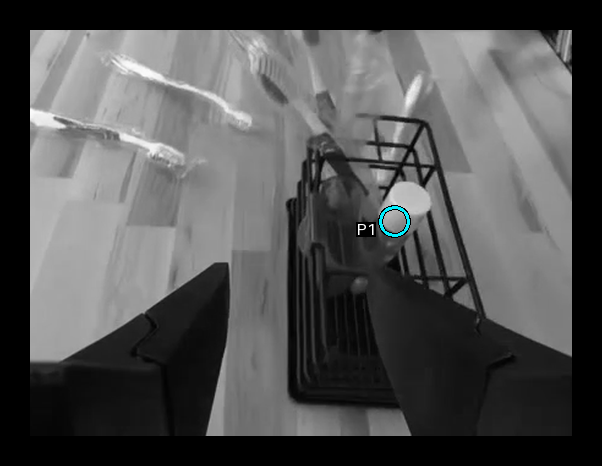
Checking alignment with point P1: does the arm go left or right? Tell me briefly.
Looks like right.
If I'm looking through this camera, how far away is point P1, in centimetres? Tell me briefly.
Its depth is about 21.2 cm.
